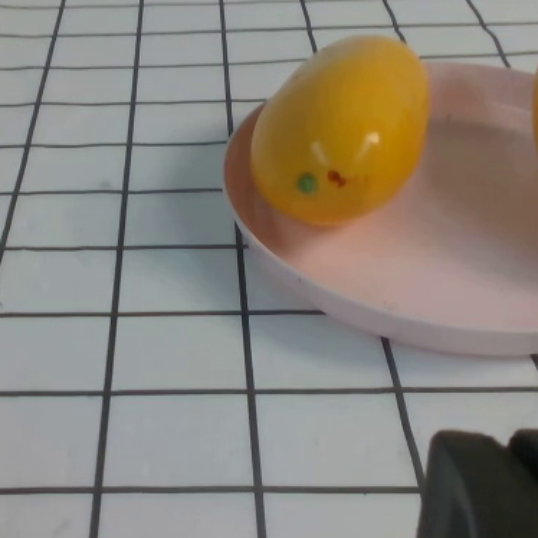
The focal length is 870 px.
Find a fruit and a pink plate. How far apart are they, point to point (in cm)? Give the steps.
Fruit: pixel (340, 134), depth ≈ 29.9 cm
Pink plate: pixel (471, 265), depth ≈ 32.8 cm
Offset across the image ≈ 7.0 cm
Depth offset = 32.8 - 29.9 = 2.9 cm
Straight-line distance = √(offset across the image² + depth offset²) = √(7.0² + 2.9²) = 7.6 cm
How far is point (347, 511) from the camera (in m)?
0.252
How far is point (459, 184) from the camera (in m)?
0.366
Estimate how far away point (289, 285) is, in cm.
31.2
